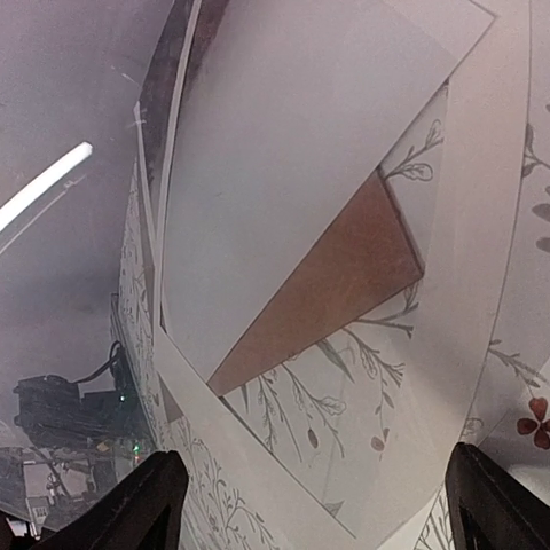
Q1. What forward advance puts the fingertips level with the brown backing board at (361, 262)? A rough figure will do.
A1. It's 6 cm.

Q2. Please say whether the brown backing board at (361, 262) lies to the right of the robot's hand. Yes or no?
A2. Yes.

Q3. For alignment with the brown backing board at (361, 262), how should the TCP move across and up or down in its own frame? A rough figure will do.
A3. Go 2 cm right and 4 cm up.

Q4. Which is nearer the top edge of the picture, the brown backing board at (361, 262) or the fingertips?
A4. The brown backing board at (361, 262) is closer to the top edge than the fingertips.

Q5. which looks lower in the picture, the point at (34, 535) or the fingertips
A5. In the picture, the point at (34, 535) appears lower than the fingertips.

